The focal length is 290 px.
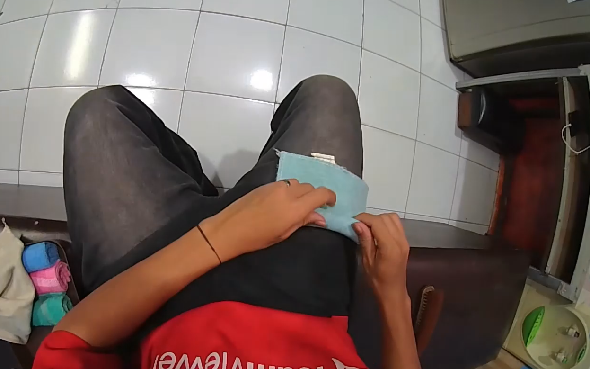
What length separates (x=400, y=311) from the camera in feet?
1.134

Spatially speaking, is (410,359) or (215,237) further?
(410,359)

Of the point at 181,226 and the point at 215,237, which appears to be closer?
the point at 215,237

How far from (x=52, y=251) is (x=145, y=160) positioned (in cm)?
19.9

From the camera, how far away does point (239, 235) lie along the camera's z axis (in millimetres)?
293

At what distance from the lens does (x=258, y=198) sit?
0.311m

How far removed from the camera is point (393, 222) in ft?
1.236

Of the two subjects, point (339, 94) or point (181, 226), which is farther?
point (339, 94)

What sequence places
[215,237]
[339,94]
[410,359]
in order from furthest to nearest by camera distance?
1. [339,94]
2. [410,359]
3. [215,237]

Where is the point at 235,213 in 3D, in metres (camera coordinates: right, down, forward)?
(-0.063, 0.031, 0.303)

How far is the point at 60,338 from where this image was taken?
7.10 inches

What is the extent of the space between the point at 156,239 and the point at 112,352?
146 mm

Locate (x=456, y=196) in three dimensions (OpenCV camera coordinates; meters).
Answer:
(0.801, 0.039, 1.279)

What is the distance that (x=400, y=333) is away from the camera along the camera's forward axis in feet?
1.111

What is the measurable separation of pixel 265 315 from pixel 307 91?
34.2 cm

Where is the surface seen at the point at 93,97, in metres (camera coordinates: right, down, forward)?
(-0.306, -0.147, 0.360)

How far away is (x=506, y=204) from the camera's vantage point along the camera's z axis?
1.262 m

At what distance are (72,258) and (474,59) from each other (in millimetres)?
1518

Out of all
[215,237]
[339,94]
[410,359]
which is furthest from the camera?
[339,94]

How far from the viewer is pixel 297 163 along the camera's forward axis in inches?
15.28

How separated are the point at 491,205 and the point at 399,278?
144.2 cm

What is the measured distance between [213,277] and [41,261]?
0.850 feet

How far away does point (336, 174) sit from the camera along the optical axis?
386mm
